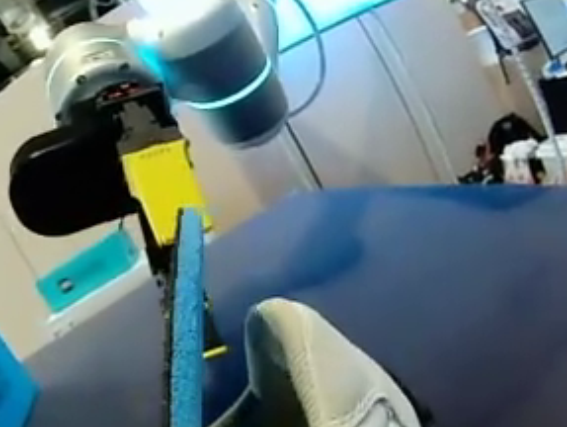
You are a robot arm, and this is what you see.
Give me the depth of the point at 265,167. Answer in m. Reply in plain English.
The point at 265,167 is at a depth of 2.21m.
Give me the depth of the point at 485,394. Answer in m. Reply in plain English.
The point at 485,394 is at a depth of 0.19m.
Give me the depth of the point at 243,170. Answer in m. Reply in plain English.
The point at 243,170 is at a depth of 2.19m.
